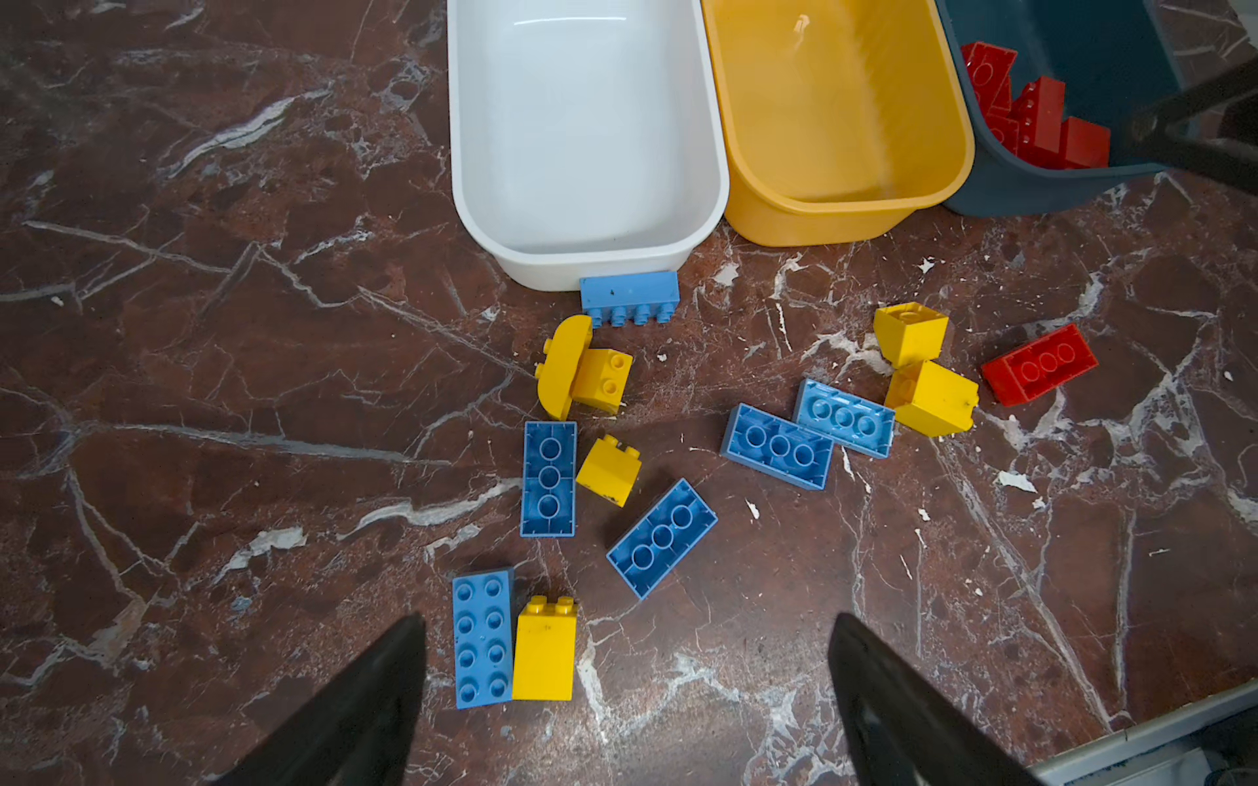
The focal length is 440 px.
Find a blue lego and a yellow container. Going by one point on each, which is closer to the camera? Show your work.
Blue lego: pixel (661, 538), depth ≈ 27.0 cm
Yellow container: pixel (849, 137), depth ≈ 35.3 cm
Compare the depths: 27.0 < 35.3
Closer: blue lego
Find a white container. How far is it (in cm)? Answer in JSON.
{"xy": [587, 145], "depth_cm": 33.8}
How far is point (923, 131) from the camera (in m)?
0.314
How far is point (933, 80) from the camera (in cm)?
30.5
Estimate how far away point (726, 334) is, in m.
0.317
